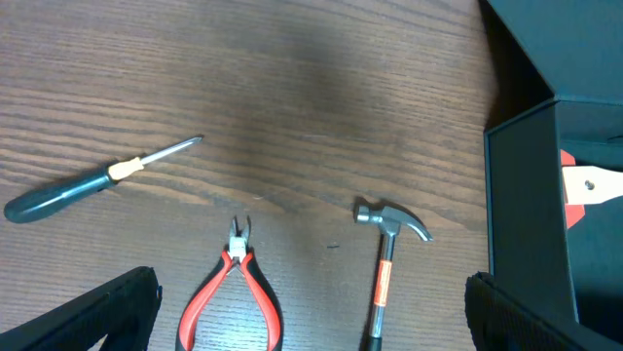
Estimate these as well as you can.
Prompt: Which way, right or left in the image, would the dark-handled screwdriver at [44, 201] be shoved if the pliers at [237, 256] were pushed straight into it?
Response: Left

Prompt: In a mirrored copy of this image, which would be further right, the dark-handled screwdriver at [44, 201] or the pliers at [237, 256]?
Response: The dark-handled screwdriver

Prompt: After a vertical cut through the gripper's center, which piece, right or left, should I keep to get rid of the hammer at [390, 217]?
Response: Left

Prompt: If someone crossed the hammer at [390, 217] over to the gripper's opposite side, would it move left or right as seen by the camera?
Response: Left

